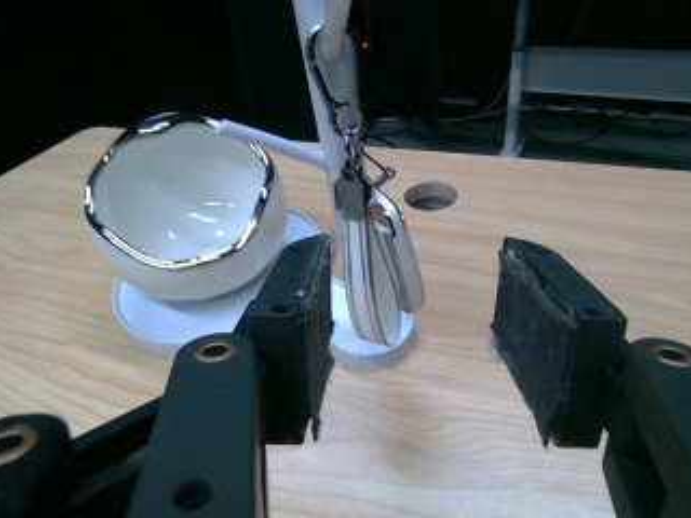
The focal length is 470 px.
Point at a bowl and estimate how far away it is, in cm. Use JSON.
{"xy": [184, 195], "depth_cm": 36.7}
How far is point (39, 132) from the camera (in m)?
1.139
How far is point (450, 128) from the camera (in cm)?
196.7
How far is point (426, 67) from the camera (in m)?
1.736
